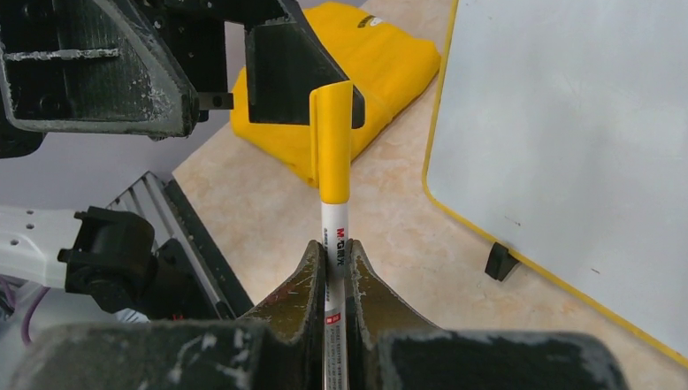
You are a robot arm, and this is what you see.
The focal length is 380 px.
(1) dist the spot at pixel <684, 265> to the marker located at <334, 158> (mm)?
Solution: 231mm
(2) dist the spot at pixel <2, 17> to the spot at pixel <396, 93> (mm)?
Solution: 411mm
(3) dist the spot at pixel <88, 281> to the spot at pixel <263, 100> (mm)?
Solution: 292mm
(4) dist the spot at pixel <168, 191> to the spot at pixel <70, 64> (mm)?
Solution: 547mm
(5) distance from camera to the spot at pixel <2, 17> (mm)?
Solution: 126mm
